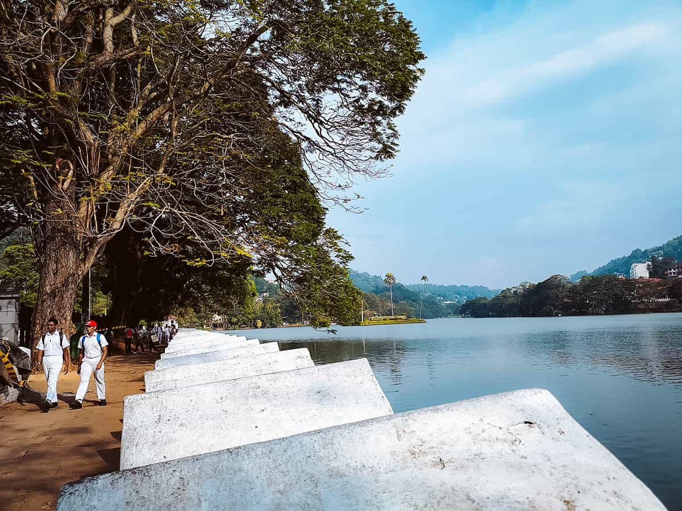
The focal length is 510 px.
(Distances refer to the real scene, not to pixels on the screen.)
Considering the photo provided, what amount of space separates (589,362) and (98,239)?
18417 mm

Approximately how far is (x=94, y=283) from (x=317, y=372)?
27952mm

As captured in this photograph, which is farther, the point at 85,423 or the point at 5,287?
the point at 5,287

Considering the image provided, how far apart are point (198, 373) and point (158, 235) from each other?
1391cm

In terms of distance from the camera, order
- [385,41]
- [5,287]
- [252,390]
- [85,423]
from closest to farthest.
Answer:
[252,390]
[85,423]
[385,41]
[5,287]

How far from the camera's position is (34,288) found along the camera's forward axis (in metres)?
31.9

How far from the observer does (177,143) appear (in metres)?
12.7

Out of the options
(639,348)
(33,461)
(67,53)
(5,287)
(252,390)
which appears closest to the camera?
(252,390)

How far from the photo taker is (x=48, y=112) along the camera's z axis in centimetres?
1213

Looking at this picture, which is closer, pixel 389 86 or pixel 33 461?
pixel 33 461

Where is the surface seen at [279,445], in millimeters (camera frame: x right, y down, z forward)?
(-271, 837, 2219)

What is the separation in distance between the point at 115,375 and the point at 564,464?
14.0 m

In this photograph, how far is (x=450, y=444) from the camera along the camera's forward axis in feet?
7.46

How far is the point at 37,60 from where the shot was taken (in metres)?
10.9

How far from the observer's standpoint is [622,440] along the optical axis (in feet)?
31.0

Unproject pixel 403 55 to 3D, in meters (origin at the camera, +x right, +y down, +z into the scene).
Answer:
(1.64, -5.24, 13.22)

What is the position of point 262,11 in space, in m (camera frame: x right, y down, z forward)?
(-1.78, -5.51, 11.41)

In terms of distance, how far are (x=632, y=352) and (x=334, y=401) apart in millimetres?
23468

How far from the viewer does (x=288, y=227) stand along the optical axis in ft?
53.1

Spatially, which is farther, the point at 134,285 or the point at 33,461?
the point at 134,285

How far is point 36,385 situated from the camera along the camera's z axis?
1132 cm

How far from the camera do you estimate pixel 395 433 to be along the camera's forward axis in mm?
2297

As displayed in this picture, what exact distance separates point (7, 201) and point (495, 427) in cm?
1959
